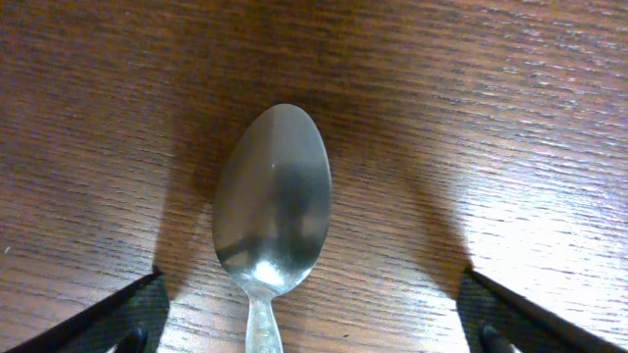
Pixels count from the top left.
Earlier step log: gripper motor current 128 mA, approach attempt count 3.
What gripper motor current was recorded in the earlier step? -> The recorded gripper motor current was 128 mA.
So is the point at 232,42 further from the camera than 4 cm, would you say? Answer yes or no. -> yes
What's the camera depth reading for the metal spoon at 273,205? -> Estimated at 7.3 cm.
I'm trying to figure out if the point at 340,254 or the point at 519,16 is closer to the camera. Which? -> The point at 519,16 is in front.
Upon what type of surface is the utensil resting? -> The utensil is resting on a brown wooden surface.
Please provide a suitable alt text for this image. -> A metal spoon on a brown wooden surface between two black gripper fingers.
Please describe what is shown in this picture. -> The picture shows a metal spoon lying on a dark brown wooden surface, with two blurred black gripper fingers visible at the lower left and lower right edges.
